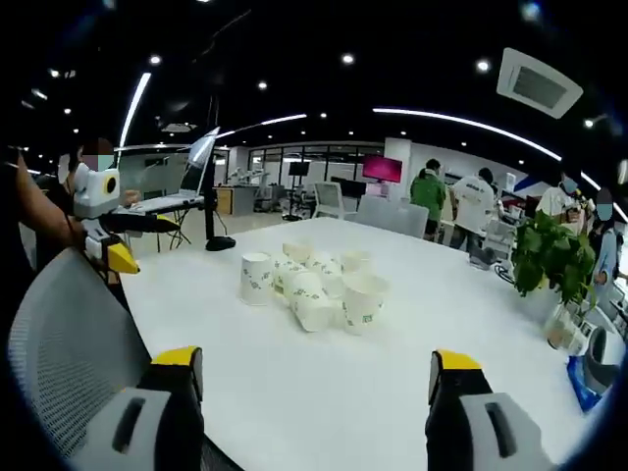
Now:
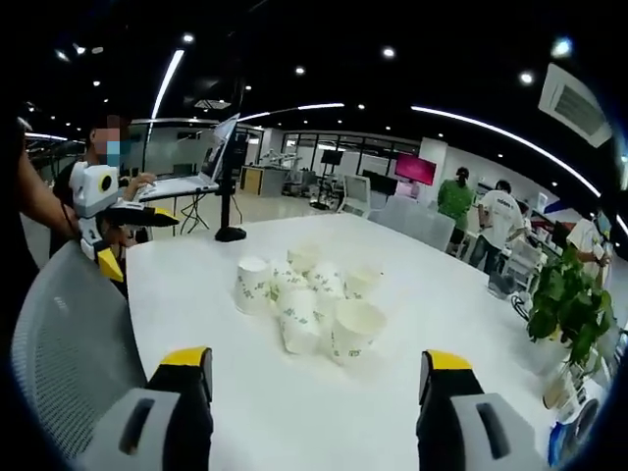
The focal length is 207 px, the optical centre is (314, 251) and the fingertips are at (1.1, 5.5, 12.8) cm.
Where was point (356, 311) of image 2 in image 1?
[363, 280]
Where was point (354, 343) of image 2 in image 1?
[367, 308]
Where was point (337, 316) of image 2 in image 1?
[347, 285]
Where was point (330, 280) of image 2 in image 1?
[328, 264]
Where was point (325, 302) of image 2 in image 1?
[329, 282]
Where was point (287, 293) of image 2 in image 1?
[292, 279]
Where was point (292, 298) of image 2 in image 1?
[299, 281]
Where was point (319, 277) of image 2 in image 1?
[317, 263]
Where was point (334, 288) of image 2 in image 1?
[333, 271]
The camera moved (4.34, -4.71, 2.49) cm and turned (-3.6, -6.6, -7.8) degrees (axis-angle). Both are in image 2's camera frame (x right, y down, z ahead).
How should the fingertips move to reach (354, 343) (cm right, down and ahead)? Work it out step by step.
Same point in image 1: (367, 308)
Lens distortion: too large to triangulate
Depth by eye ≈ 25.0 cm
Right of the camera ≈ 5.3 cm
Down from the camera ≈ 12.2 cm
From the fingertips = (right, down, depth) - fingertips = (5.3, 12.2, 25.0) - (1.1, 5.5, 12.8) = (4.2, 6.7, 12.2) cm
Would the fingertips close on that exact spot? no
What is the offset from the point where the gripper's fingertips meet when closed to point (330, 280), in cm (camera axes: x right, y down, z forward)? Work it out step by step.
Same point in image 1: (328, 264)
Lens distortion: small
Corrected for the turn = (328, 264) rotated by (3.6, 6.6, 7.8) degrees = (351, 255)
Parallax in y = 255 - 280 = -25 px
Pixels from centre = 255 - 251 = 4 px
Depth = (focal length * move down - pixels from centre * move ahead) / parallax = (207 * (-4.71) - 4 * 2.49) / (-25) = (-974.97 - 9.96) / (-25) = -984.93 / (-25) = 39.4 cm
Right of the camera = (x - centre x) * depth / focal length = (330 - 314) * 39.4 / 207 = 3.0 cm
Down from the camera = (y - centre y) * depth / focal length = (280 - 251) * 39.4 / 207 = 5.5 cm
From the fingertips = (right, down, depth) - fingertips = (3.0, 5.5, 39.4) - (1.1, 5.5, 12.8) = (1.9, 0.0, 26.6) cm
Would the fingertips close on that exact spot? no
